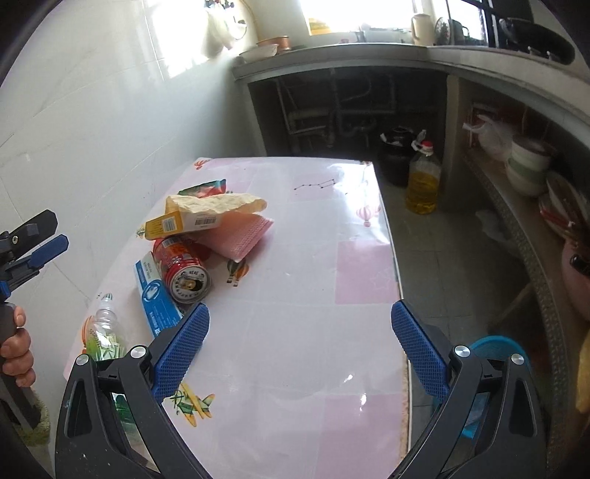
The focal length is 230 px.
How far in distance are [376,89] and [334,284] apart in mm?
1257

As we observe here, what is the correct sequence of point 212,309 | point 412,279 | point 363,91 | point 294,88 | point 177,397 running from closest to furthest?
1. point 177,397
2. point 212,309
3. point 412,279
4. point 363,91
5. point 294,88

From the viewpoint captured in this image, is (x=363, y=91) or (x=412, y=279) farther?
(x=363, y=91)

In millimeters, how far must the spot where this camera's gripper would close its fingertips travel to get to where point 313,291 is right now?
136

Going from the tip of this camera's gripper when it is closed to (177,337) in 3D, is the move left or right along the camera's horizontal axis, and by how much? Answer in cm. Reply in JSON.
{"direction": "left", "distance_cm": 5.1}

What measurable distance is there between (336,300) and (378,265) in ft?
0.232

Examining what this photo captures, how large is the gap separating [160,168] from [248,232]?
48.2 cm

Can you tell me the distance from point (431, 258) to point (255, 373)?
2.667ft

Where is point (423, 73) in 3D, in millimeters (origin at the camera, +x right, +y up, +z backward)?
(621, 854, -779)

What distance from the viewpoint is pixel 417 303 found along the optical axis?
676 millimetres

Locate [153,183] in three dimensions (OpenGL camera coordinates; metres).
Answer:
(-0.432, 0.173, -0.548)

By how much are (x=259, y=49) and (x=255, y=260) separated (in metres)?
1.103

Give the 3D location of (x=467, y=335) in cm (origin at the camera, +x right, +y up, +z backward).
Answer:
(53.8, -30.0, -54.0)

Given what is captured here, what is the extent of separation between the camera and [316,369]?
197mm

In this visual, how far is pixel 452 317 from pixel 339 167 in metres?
0.602

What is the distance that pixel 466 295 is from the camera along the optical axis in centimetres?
63.7

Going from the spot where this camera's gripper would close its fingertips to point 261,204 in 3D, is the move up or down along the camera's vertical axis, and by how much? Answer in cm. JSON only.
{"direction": "up", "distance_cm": 9.3}

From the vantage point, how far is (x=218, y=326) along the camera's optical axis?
0.819ft

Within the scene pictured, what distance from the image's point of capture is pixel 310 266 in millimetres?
290

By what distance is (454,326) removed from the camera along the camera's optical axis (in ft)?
1.902

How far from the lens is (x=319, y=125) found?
1.427 metres

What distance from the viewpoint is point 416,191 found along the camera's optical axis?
932 millimetres

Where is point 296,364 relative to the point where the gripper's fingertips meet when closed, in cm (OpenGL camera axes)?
(-0.6, -8.5, -7.5)

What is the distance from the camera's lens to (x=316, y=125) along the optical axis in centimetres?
143.8

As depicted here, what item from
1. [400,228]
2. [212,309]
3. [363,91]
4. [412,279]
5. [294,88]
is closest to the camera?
[212,309]

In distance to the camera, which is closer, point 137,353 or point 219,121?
point 137,353
